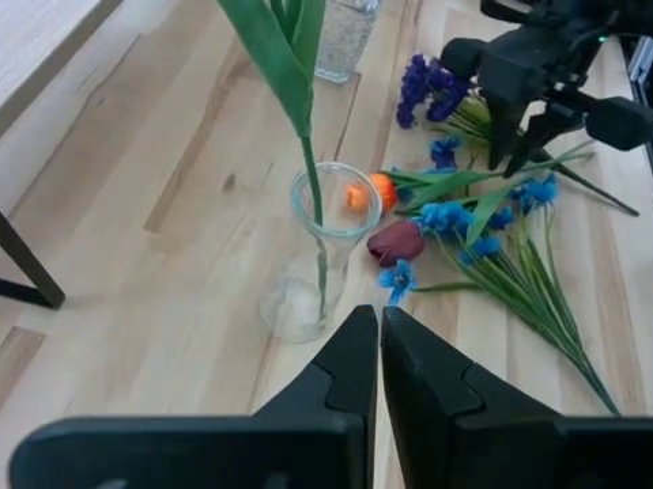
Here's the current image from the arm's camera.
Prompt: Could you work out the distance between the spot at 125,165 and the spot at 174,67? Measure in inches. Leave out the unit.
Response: 4.4

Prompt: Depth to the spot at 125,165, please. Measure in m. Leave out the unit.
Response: 0.351

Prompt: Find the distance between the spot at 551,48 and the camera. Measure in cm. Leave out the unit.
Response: 31.2

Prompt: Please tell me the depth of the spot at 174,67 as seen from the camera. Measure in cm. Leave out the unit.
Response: 40.0

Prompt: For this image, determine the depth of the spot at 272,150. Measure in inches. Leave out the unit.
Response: 14.9

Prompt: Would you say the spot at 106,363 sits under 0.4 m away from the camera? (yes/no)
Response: Yes

